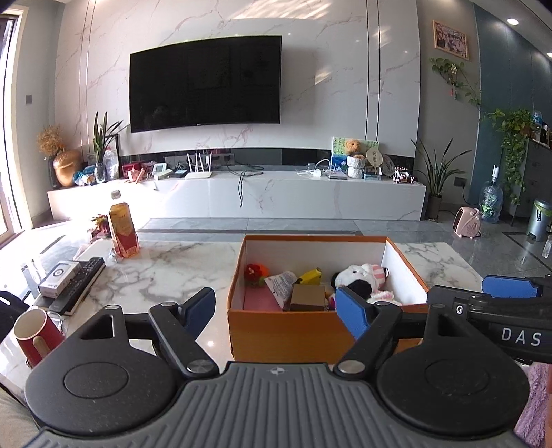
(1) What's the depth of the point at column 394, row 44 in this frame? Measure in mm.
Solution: It's about 1484 mm away.
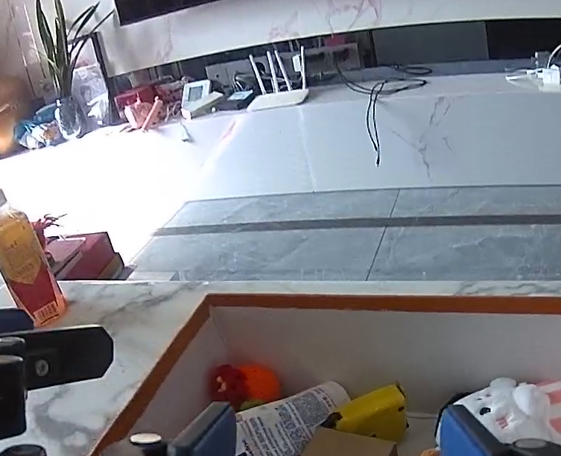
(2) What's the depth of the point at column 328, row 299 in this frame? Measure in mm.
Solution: It's about 369 mm away.
